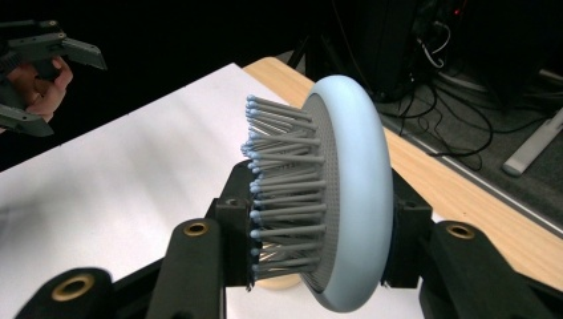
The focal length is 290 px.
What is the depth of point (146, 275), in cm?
6.4
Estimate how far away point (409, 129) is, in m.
1.421
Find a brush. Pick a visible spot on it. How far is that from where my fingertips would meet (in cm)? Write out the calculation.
Where the fingertips would meet: pixel (303, 176), depth ≈ 11.2 cm
Brush: pixel (315, 145), depth ≈ 8.6 cm
Ahead = object depth - fingertip depth = 8.6 - 11.2 = -2.6 cm
Right of the fingertips ≈ 0.1 cm
Down from the fingertips ≈ -1.1 cm
Distance = √(ahead² + right² + down²) = √((-2.6)² + 0.1² + (-1.1)²) = 2.8 cm
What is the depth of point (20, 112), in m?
0.248
